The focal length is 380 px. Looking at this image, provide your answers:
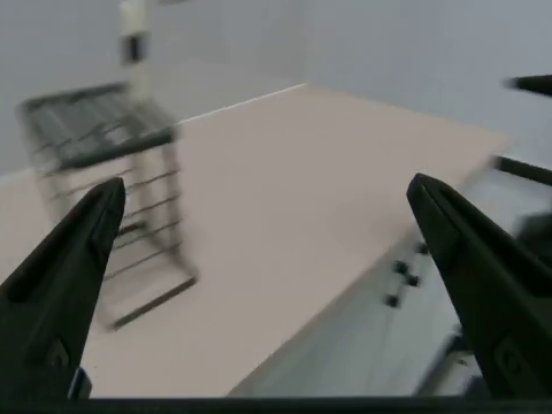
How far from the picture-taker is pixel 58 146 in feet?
0.993

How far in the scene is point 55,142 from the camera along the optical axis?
0.308 meters

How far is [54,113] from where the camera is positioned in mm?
348

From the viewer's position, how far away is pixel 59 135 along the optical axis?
317mm
